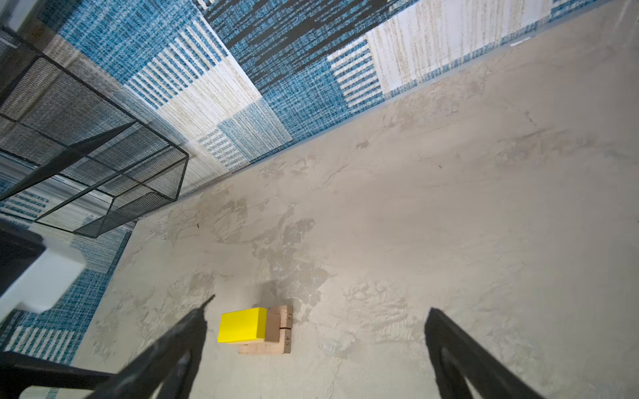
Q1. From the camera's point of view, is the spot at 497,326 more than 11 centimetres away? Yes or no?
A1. yes

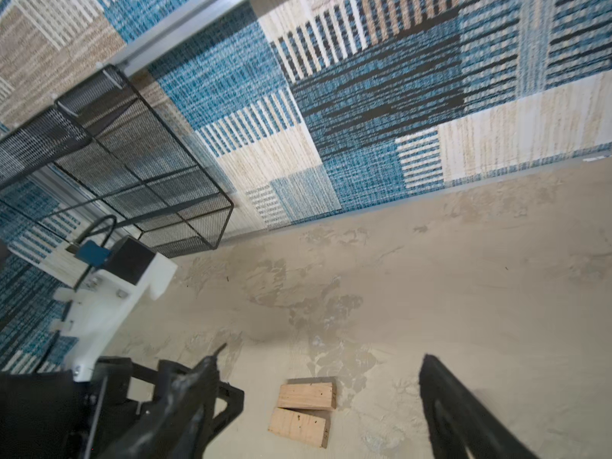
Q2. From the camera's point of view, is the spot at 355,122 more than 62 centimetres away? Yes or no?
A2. no

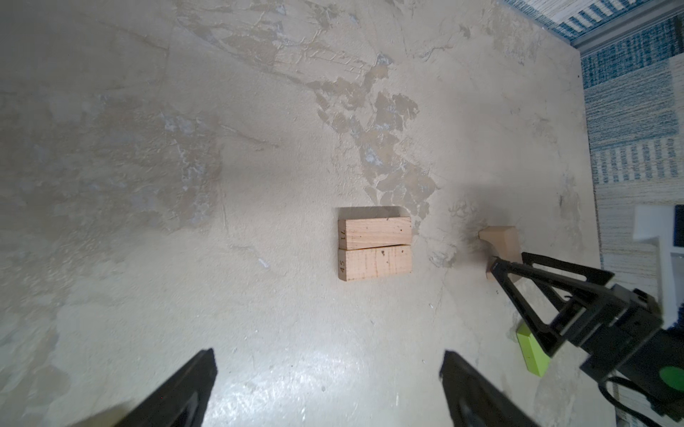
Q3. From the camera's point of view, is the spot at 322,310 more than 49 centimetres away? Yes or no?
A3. no

